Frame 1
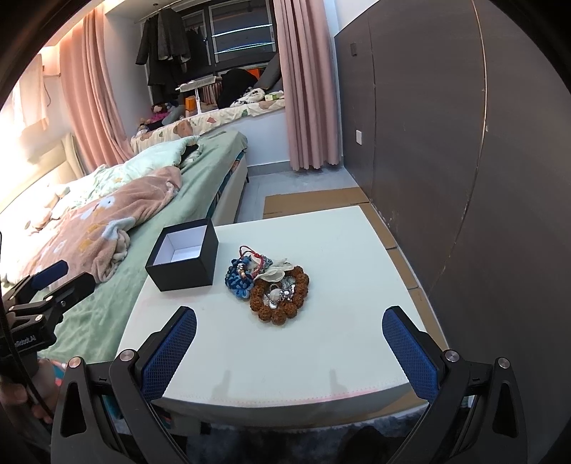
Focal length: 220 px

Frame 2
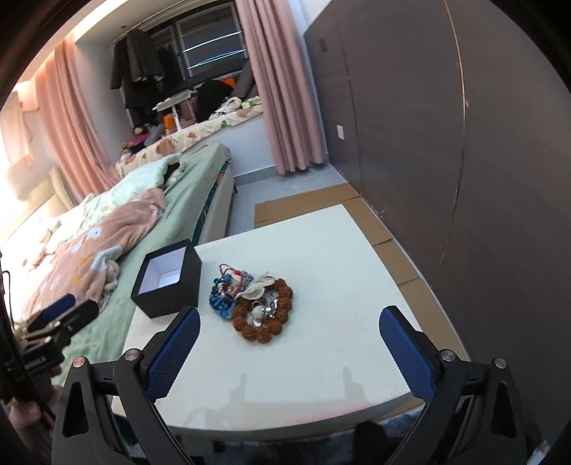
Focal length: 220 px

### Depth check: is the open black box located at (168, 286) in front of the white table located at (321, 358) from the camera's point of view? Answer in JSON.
{"result": false}

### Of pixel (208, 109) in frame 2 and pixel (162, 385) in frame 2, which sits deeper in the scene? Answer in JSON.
{"result": "pixel (208, 109) in frame 2"}

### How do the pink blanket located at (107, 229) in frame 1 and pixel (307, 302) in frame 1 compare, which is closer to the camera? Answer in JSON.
{"result": "pixel (307, 302) in frame 1"}

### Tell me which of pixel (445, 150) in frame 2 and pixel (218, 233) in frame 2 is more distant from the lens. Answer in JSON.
{"result": "pixel (218, 233) in frame 2"}

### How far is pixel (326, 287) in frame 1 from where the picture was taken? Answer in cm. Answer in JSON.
{"result_cm": 30.4}

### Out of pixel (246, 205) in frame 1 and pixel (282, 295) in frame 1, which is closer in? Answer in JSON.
{"result": "pixel (282, 295) in frame 1"}

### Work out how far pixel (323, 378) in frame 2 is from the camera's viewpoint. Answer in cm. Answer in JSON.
{"result_cm": 19.9}

